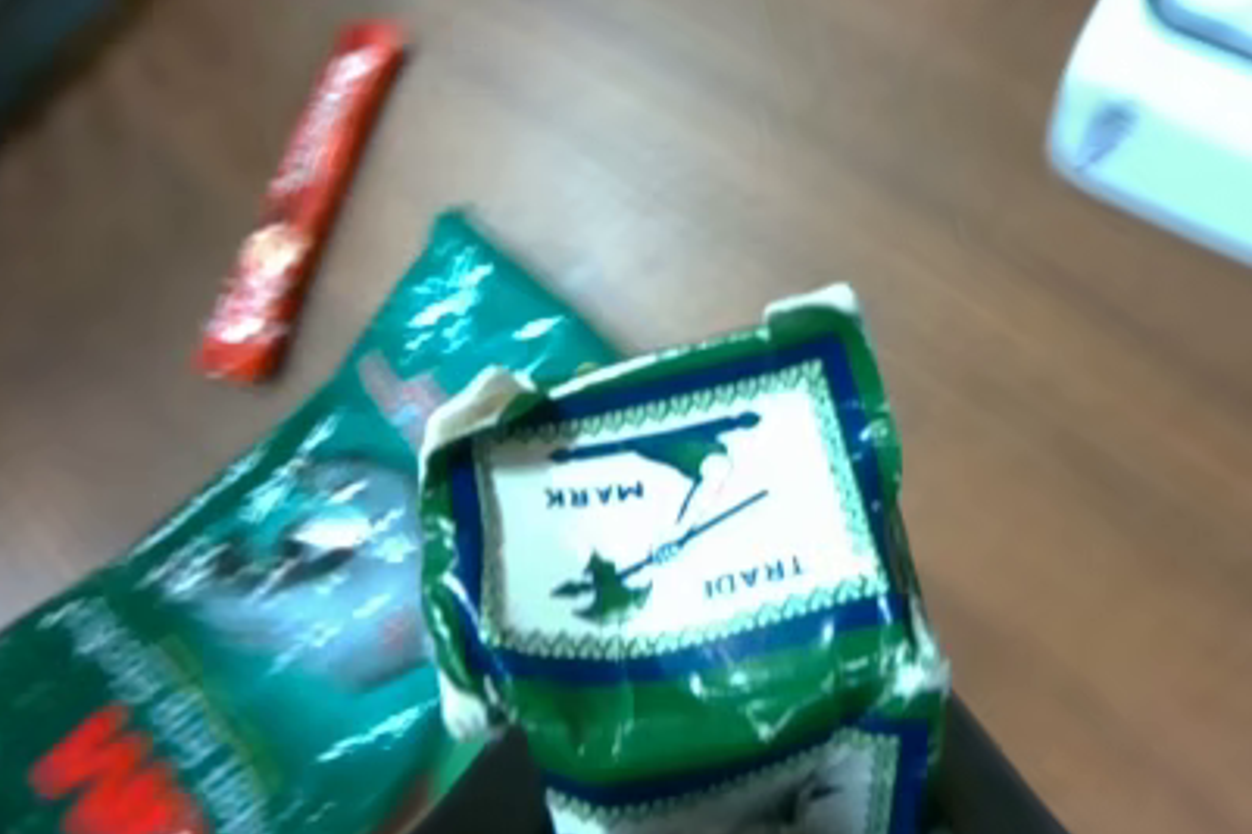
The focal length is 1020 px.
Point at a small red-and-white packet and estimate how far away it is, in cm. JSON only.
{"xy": [248, 326], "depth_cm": 38.3}
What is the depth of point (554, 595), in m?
0.07
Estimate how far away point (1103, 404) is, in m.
0.32
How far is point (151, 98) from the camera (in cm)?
44.6
